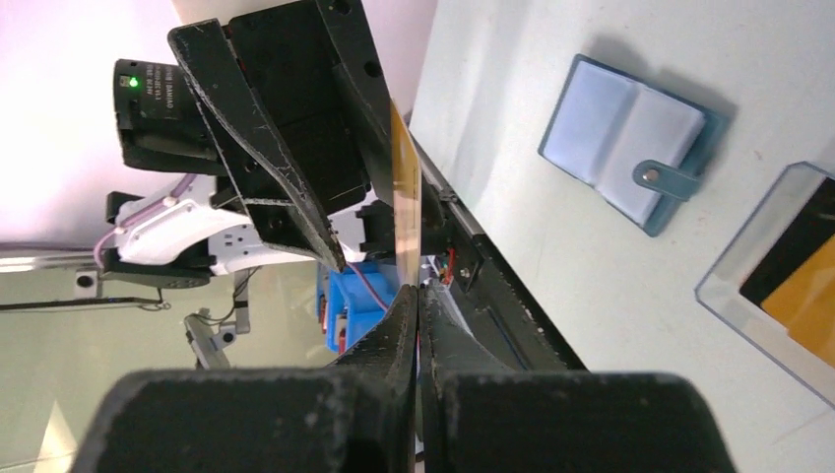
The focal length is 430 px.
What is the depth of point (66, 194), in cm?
72.9
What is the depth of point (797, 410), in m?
0.265
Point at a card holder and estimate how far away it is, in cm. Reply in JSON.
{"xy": [630, 138], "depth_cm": 34.9}
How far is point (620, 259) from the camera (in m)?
0.381
